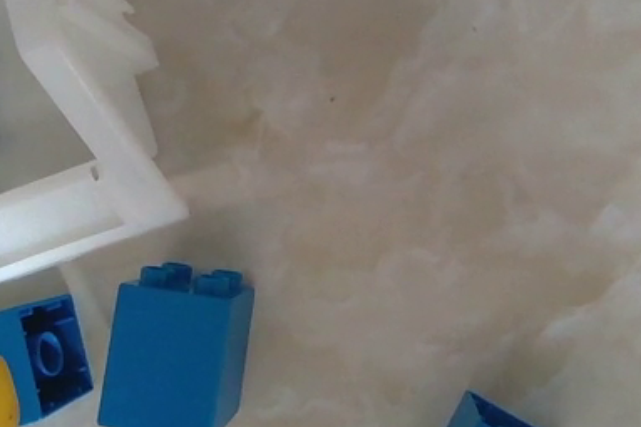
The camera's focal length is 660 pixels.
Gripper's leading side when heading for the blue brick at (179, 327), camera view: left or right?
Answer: Left
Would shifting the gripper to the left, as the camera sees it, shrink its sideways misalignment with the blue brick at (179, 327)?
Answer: Yes
